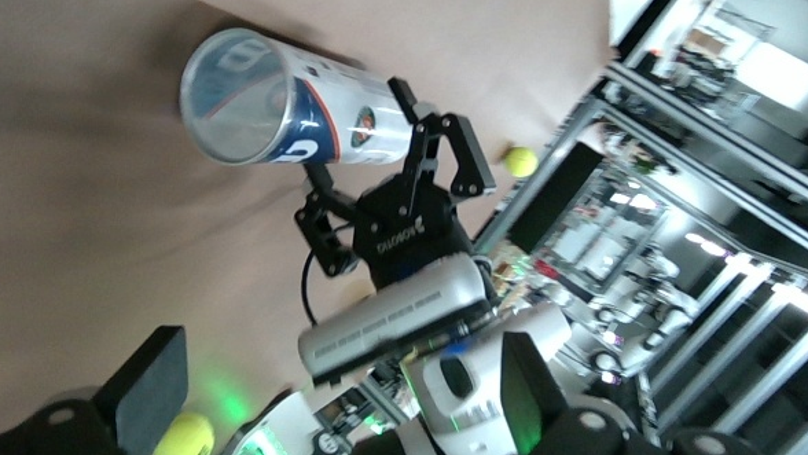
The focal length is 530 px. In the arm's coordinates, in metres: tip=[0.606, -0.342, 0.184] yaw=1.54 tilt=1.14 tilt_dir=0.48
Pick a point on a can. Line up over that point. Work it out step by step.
Can: at (261, 98)
Spot straight below the gripper: (39, 52)
Offset right in the picture ≈ 0.072 m
Offset up in the picture ≈ -0.055 m
Picture right, in the arm's axes = (cos(yaw), sin(yaw)) = (cos(1.54), sin(1.54)) = (0.031, 1.000)
Picture up, in the arm's axes = (-sin(yaw), cos(yaw)) = (-1.000, 0.031)
Move = offset right × picture right + offset up × picture up = 0.072 × (0.031, 1.000) + (-0.055) × (-1.000, 0.031) = (0.057, 0.070) m
Goal = tip + move = (0.606, -0.342) + (0.057, 0.070) = (0.663, -0.272) m
Length of the move = √(0.057² + 0.070²) = 0.090 m
Lined up before moving (within 0.02 m)? 0.090 ≥ 0.02, so no
